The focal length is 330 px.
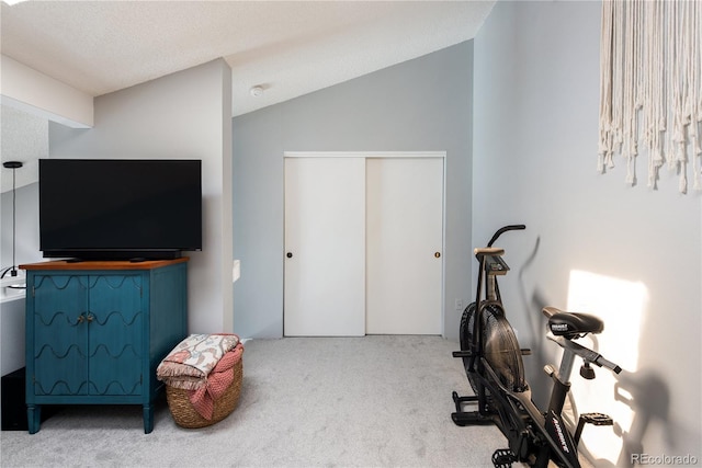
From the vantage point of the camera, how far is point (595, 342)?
1572 mm

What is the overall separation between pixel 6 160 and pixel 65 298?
193cm

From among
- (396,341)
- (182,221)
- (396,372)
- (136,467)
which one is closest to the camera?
(136,467)

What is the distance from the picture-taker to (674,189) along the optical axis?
1.20 meters

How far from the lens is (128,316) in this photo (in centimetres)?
191

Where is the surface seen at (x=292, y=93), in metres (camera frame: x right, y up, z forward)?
(-0.59, 1.42, 3.36)

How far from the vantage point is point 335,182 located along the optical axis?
11.7ft

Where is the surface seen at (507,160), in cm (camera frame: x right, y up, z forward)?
(122, 57, 260)

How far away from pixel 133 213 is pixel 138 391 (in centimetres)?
108

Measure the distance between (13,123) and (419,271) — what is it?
3687 mm

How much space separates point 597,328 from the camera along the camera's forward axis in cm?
133

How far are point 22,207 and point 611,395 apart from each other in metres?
4.76

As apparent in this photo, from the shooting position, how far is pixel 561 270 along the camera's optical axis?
1864 mm

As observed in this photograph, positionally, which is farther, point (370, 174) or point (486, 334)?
point (370, 174)

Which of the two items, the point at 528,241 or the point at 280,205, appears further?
the point at 280,205

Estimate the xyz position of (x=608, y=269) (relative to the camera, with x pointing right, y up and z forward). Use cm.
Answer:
(116, -16, 150)

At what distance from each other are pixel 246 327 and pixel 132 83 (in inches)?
94.4

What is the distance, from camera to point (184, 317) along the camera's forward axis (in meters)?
2.37

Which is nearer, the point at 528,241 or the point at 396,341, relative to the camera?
the point at 528,241

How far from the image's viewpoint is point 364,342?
11.2 ft

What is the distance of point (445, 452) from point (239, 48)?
2825 mm

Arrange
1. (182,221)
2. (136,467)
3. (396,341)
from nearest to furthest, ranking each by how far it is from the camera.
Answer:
(136,467) → (182,221) → (396,341)

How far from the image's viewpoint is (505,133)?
264 centimetres
